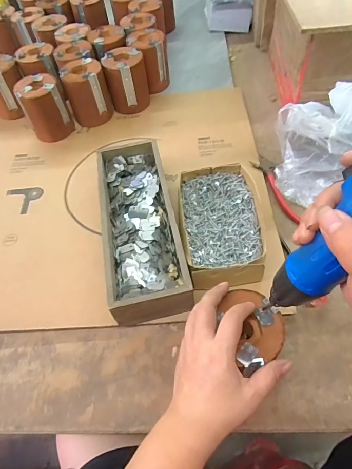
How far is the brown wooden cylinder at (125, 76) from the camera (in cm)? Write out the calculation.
Edge pixels: (118, 47), (137, 113)
Real size ≈ 13.7 cm
Size in the image = sqrt((137 - 118)^2 + (113 - 47)^2) = 69 px
Focal length ≈ 330 px
Distance from the camera = focal length * real size / size in the image = 330 * 13.7 / 69 = 65.5 cm
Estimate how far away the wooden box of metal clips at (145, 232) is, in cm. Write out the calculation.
Edge pixels: (114, 147), (156, 319)
Real size ≈ 25.5 cm
Size in the image = sqrt((156 - 114)^2 + (319 - 147)^2) = 177 px
Distance from the camera = focal length * real size / size in the image = 330 * 25.5 / 177 = 47.5 cm
